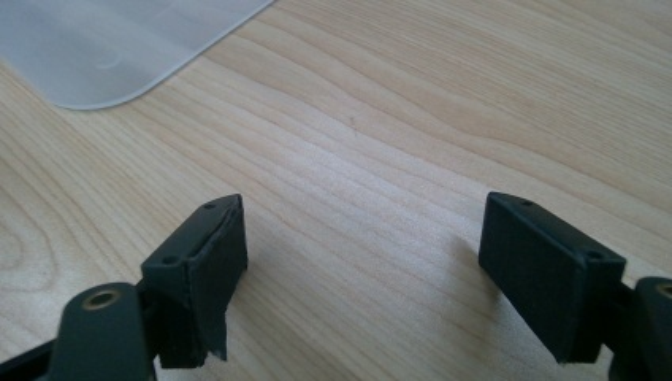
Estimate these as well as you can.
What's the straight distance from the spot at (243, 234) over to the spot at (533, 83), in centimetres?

Approximately 13.2 centimeters.

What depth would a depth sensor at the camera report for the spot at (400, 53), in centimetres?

Approximately 15.2 centimeters.

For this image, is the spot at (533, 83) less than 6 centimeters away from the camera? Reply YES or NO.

NO.

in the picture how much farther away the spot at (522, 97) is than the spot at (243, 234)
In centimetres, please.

Approximately 5.2 centimeters.

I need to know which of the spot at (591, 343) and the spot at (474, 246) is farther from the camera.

The spot at (474, 246).

